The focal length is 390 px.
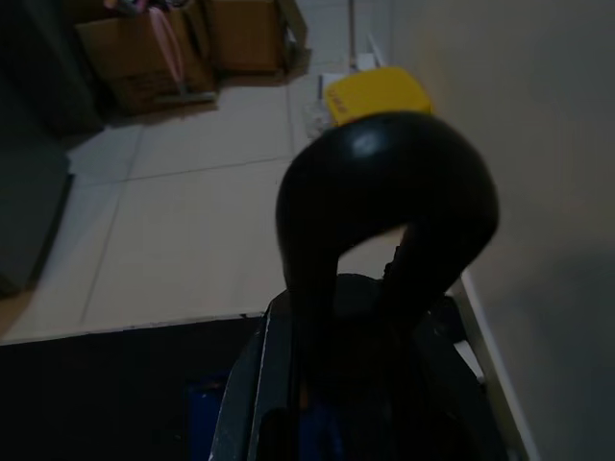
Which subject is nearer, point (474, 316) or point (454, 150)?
point (454, 150)

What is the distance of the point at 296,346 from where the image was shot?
0.075 m

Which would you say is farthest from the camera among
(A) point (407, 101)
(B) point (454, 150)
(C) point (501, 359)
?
(A) point (407, 101)

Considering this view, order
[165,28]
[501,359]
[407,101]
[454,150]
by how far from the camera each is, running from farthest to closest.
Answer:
1. [165,28]
2. [407,101]
3. [501,359]
4. [454,150]

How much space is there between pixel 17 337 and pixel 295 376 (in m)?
1.083

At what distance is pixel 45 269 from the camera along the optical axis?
1004 millimetres

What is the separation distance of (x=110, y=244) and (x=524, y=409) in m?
0.994

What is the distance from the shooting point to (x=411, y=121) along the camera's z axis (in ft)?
0.148

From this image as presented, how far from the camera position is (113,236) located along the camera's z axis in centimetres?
104.7

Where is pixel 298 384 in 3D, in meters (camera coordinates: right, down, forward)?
(-0.002, 0.029, 0.071)

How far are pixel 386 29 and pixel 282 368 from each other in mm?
1241

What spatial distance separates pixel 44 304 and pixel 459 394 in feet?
3.636

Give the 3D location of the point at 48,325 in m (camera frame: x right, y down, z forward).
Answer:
(-0.606, 0.228, 0.906)

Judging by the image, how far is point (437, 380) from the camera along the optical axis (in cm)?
7.0

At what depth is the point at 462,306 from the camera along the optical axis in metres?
0.804

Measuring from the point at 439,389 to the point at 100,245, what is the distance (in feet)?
3.690

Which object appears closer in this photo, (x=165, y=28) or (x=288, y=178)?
(x=288, y=178)

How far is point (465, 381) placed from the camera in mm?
71

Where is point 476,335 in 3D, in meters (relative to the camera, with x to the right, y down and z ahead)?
(0.323, 0.209, 0.751)

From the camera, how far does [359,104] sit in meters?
0.885

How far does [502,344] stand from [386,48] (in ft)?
2.922

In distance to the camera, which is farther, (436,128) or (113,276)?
(113,276)

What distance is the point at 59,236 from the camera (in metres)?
1.068
